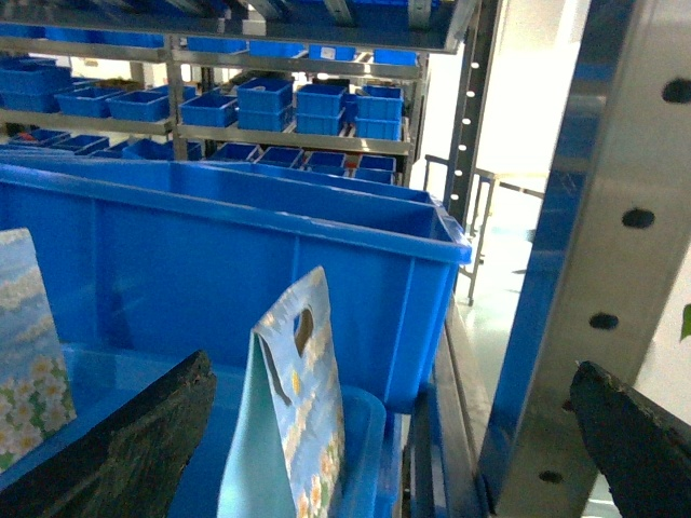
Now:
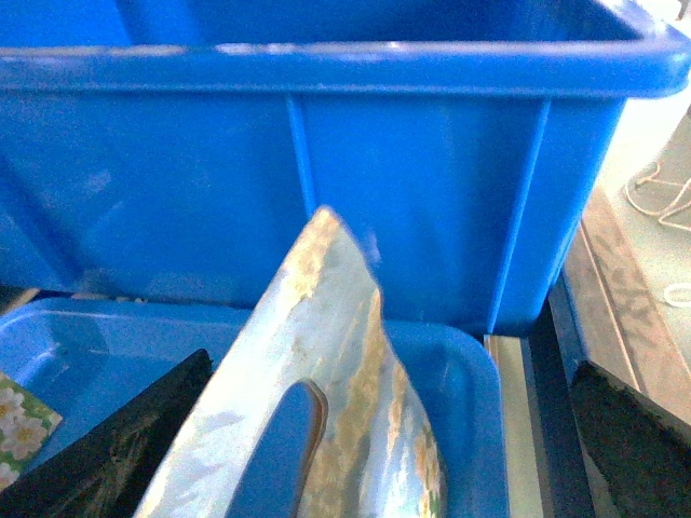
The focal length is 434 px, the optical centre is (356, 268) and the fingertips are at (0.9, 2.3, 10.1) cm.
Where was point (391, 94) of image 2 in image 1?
[345, 245]
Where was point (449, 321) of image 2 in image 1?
[361, 389]
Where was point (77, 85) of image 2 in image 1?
[175, 209]
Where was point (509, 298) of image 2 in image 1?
[396, 376]
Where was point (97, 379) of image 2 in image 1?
[97, 405]
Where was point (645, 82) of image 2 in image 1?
[453, 257]
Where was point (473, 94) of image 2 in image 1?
[381, 250]
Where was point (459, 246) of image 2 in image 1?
[370, 338]
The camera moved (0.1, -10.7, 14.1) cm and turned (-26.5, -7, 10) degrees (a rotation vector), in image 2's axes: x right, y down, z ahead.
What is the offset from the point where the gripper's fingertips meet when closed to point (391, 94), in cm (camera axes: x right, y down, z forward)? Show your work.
Match in image 1: (345, 245)
Lens distortion: small
Corrected for the turn = (345, 245) rotated by (26.5, 7, -10) degrees = (377, 20)
Parallax in y = 20 - 94 = -74 px
Pixels from centre = 20 - 268 = -248 px
Depth = (focal length · move down - pixels from centre · move ahead) / parallax = (434 · (-10.7) - (-248) · 14.1) / (-74) = (-4643.8 - (-3496.8)) / (-74) = -1147 / (-74) = 15.5 cm
Right of the camera = (x - centre x) · depth / focal length = (391 - 356) · 15.5 / 434 = 1.2 cm
Down from the camera = (y - centre y) · depth / focal length = (94 - 268) · 15.5 / 434 = -6.2 cm
From the fingertips = (right, down, depth) - fingertips = (1.2, -6.2, 15.5) - (0.9, 2.3, 10.1) = (0.3, -8.5, 5.4) cm
Is that point where the fingertips would close? no
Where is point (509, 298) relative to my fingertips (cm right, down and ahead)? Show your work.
Match in image 1: (396, 376)
Lens distortion: small
Corrected for the turn = (396, 376) rotated by (26.5, 7, -10) degrees = (452, 159)
Parallax in y = 159 - 298 = -139 px
Pixels from centre = 159 - 268 = -109 px
Depth = (focal length · move down - pixels from centre · move ahead) / parallax = (434 · (-10.7) - (-109) · 14.1) / (-139) = (-4643.8 - (-1536.9)) / (-139) = -3106.9 / (-139) = 22.4 cm
Right of the camera = (x - centre x) · depth / focal length = (509 - 356) · 22.4 / 434 = 7.9 cm
Down from the camera = (y - centre y) · depth / focal length = (298 - 268) · 22.4 / 434 = 1.5 cm
From the fingertips = (right, down, depth) - fingertips = (7.9, 1.5, 22.4) - (0.9, 2.3, 10.1) = (7.0, -0.8, 12.3) cm
Is that point where the fingertips would close? no
